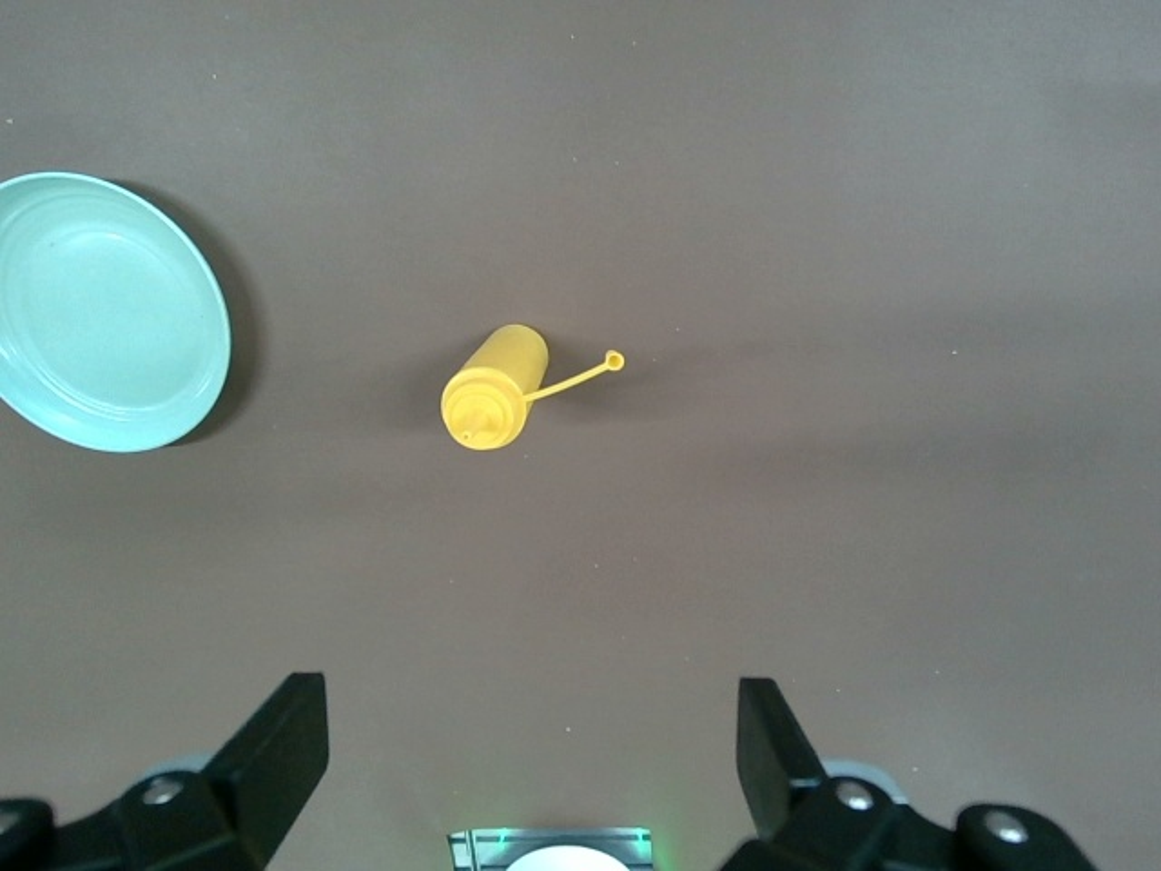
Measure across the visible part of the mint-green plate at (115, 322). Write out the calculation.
Real size ≈ 19.4 cm
Opposite edges: (115, 185), (115, 450)
Size in pixels = 450 − 185 = 265 px
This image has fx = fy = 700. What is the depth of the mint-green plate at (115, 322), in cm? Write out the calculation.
Distance from the camera = focal length × real size ÷ size in pixels = 700 × 19.4 ÷ 265 = 51.2 cm
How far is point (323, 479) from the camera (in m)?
0.558
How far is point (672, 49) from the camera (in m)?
0.446
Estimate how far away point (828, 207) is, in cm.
47.4
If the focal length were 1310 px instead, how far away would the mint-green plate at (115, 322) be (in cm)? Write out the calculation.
Distance from the camera = focal length × real size ÷ size in pixels = 1310 × 19.4 ÷ 265 = 95.9 cm
